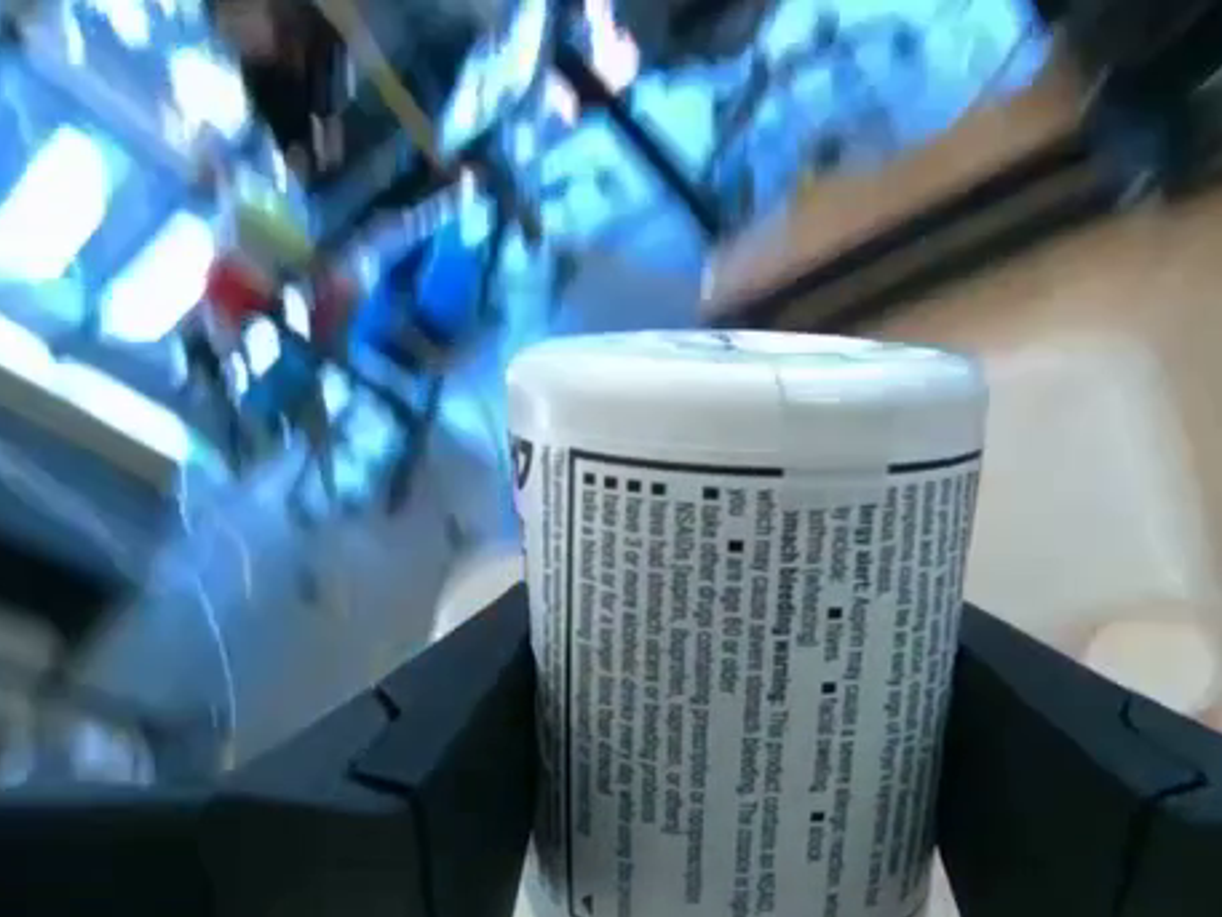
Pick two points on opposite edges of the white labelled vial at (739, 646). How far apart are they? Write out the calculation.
Physical size ≈ 4.1 cm
Edges: (533, 646), (955, 646)
Size in the image = 955 - 533 = 422 px
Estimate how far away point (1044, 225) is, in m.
0.561
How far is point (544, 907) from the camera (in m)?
0.090
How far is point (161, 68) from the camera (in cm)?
286.2
